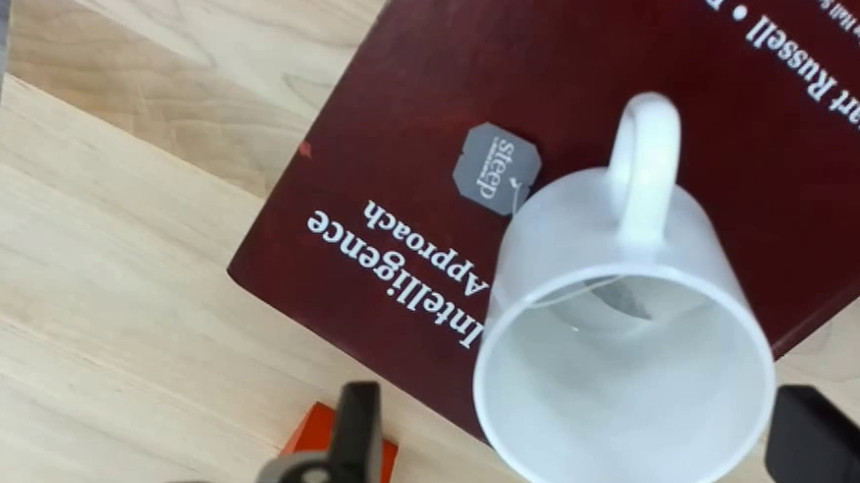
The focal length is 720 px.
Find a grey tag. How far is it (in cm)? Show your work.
Position in the image: (497, 169)
Endpoints: (462, 153), (532, 186)
Span in the image = √((532 - 462)² + (186 - 153)²) = 77 px
True span ≈ 2.7 cm
Depth = focal length × true span / span in the image = 720 × 2.7 / 77 = 25.2 cm
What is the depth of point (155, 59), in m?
0.29
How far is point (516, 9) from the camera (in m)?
0.23
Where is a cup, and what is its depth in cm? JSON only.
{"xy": [623, 374], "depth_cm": 25.1}
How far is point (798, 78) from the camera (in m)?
0.23
